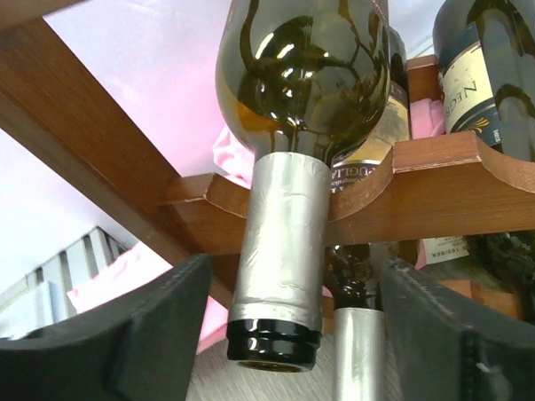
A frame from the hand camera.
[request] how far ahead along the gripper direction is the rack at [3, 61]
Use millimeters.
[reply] approx. 13 millimeters
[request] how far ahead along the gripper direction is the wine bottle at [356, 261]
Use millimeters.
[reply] approx. 35 millimeters
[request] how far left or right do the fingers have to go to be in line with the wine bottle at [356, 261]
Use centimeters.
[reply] 3.4 centimeters to the right
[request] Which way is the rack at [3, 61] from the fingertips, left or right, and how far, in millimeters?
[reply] 74 millimeters to the left
